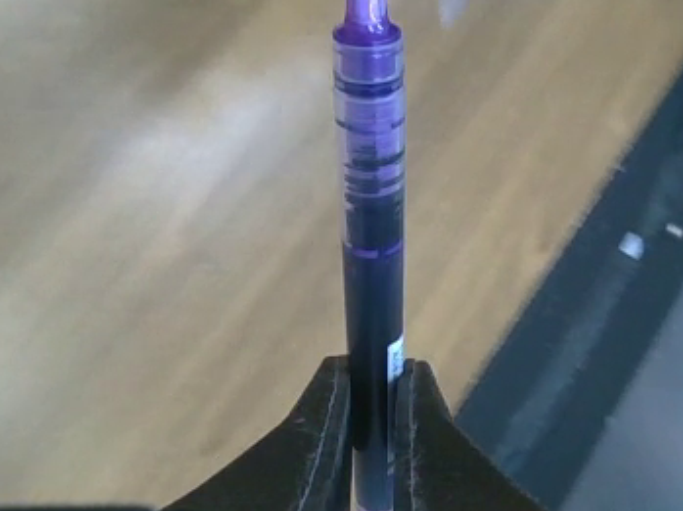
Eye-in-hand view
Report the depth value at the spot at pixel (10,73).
Around 26.5 cm.

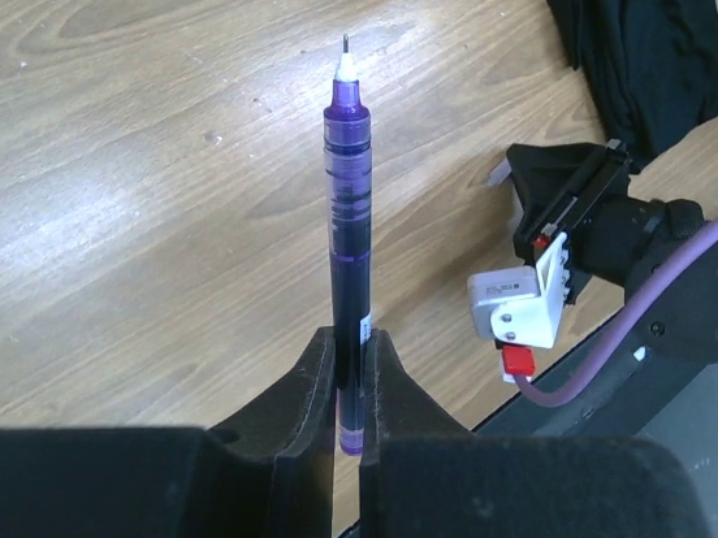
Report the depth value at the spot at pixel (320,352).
Around 12.0 cm.

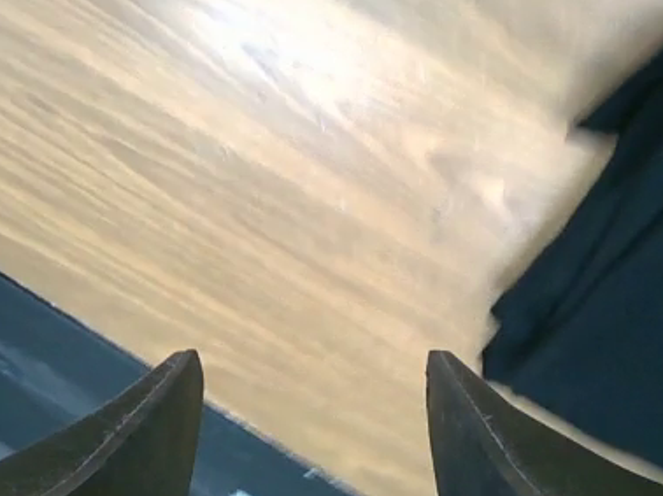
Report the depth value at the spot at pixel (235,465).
Around 39.2 cm.

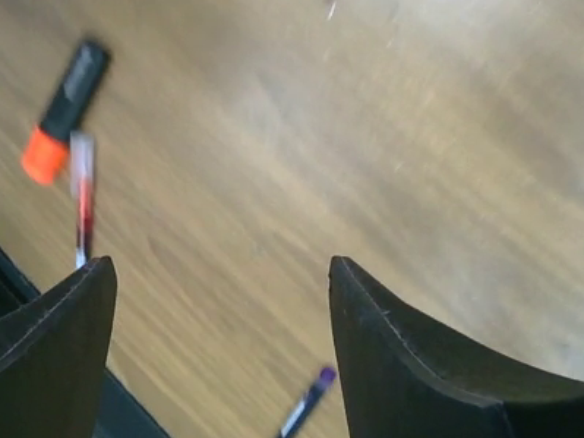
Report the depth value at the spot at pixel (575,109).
Around 28.6 cm.

